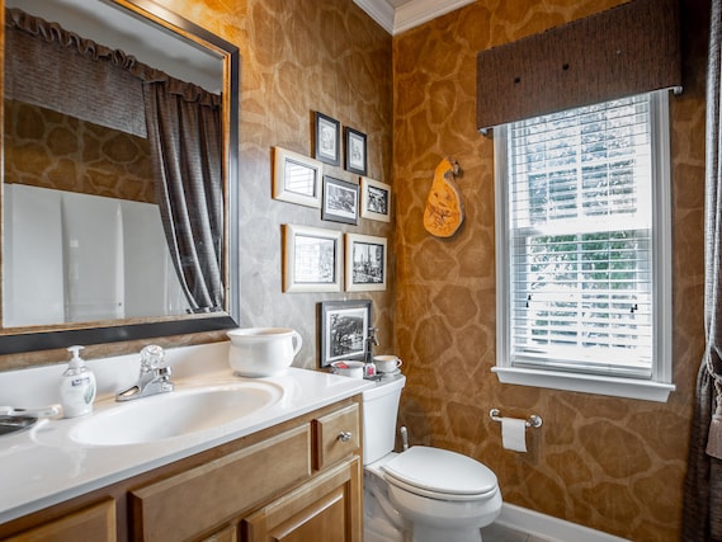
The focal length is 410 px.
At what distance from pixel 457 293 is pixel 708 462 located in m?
1.20

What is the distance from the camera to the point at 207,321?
1.45 m

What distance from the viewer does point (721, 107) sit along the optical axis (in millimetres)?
1466

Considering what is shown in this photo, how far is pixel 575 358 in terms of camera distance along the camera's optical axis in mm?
1965

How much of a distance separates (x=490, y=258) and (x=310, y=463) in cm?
143

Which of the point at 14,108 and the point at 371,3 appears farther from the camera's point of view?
the point at 371,3

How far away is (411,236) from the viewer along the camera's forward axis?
2.44 metres

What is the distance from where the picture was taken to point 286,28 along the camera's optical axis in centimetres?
180

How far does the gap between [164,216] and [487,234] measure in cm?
154

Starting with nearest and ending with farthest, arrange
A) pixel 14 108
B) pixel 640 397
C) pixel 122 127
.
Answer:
pixel 14 108 → pixel 122 127 → pixel 640 397

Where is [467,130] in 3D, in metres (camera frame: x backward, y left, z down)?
(-2.24, -0.57, -0.76)

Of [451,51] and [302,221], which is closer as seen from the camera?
[302,221]

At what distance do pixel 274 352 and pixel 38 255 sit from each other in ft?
2.34

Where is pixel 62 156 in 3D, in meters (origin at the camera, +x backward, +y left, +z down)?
(-1.11, 0.81, -0.31)

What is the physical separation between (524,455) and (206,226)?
1.82 m

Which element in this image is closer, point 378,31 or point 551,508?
point 551,508

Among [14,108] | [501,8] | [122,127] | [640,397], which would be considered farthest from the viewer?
[501,8]

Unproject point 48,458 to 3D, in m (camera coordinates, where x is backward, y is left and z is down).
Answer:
(-0.75, 0.58, 0.35)

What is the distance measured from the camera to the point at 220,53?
151cm

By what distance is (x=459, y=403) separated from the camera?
225 cm

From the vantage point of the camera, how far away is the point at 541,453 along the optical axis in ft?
6.60

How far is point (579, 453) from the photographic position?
1918 millimetres

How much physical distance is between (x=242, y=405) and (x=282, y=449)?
10.1 inches
